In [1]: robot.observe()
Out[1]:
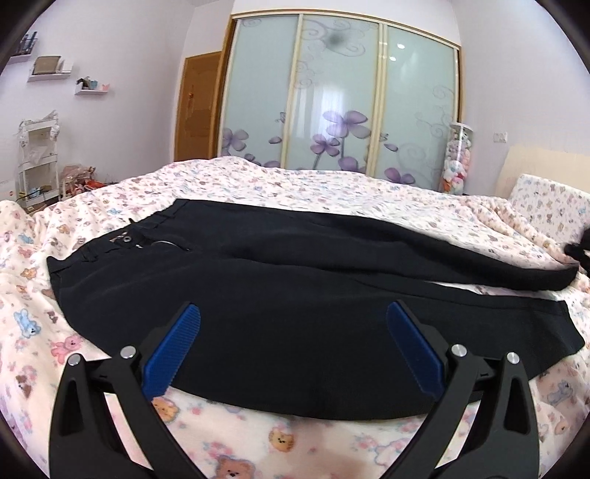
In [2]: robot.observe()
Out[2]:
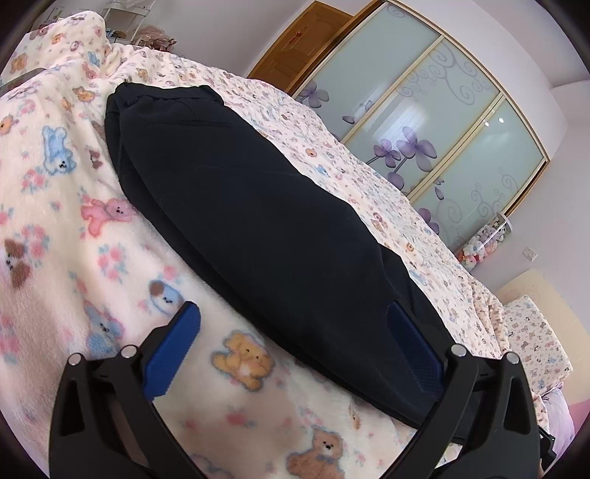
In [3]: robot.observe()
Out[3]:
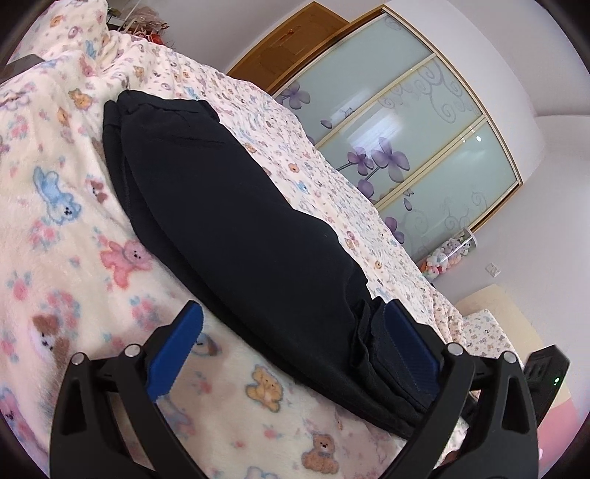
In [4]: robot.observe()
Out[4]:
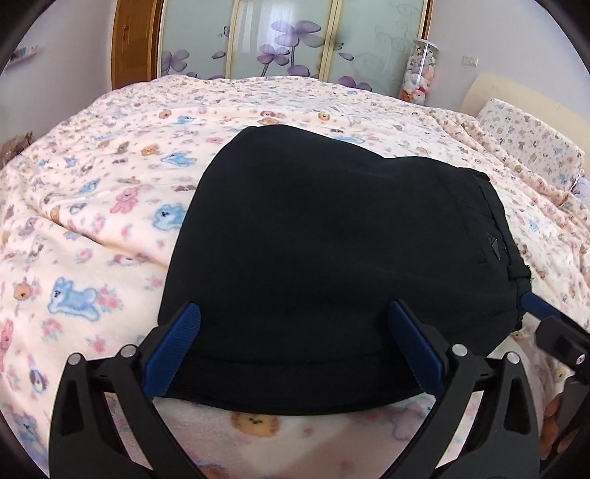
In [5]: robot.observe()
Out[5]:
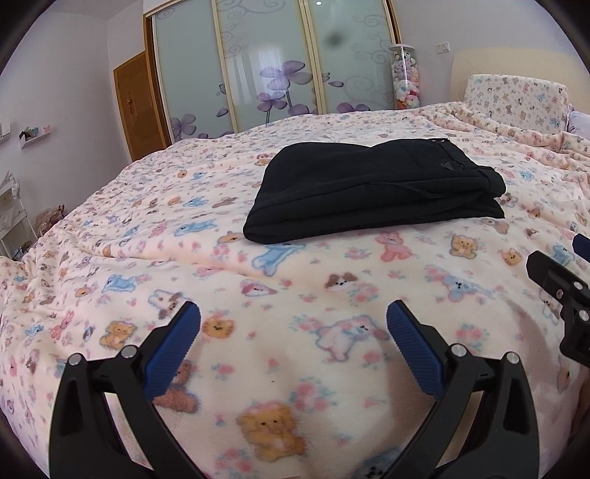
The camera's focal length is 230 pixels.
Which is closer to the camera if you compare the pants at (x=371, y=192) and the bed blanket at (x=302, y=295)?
The bed blanket.
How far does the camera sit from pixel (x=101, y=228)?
411 mm.
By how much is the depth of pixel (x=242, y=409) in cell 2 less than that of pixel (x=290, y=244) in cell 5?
135 mm.
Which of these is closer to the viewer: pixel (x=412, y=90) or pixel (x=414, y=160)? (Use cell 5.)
Pixel (x=414, y=160).
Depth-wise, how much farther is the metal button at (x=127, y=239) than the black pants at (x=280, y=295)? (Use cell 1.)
87 mm.
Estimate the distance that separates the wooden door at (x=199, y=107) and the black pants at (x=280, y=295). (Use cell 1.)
3171 mm.
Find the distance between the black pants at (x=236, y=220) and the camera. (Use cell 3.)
196 mm.
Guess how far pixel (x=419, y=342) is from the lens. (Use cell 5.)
77 mm.
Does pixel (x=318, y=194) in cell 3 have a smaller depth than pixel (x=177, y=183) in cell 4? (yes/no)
No.
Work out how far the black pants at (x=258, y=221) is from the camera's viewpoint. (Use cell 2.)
171 mm.
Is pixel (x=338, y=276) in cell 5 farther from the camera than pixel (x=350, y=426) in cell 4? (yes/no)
Yes.
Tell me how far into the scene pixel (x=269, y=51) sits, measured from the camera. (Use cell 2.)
2291 mm.
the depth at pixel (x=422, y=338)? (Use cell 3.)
82 mm.
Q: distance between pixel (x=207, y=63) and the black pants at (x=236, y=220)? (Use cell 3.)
3010 mm.
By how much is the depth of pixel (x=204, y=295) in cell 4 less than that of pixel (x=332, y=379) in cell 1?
24 mm.
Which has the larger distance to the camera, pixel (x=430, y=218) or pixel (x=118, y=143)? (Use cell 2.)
Pixel (x=430, y=218).
